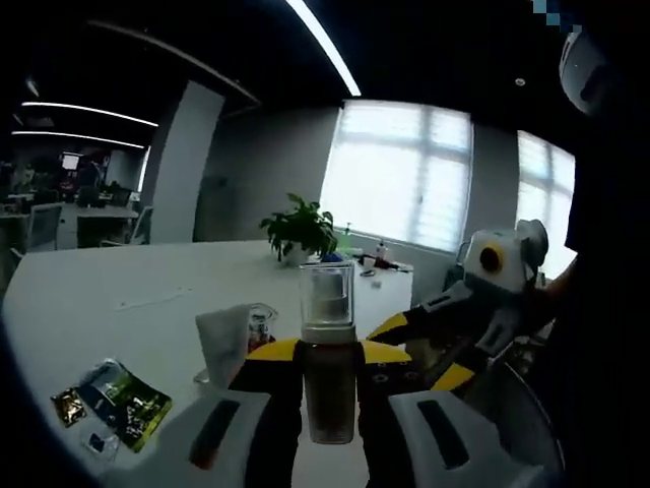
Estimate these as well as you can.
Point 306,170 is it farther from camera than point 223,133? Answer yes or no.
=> No.
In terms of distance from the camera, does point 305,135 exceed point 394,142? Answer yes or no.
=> Yes.
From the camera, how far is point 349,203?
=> 2.56 m.
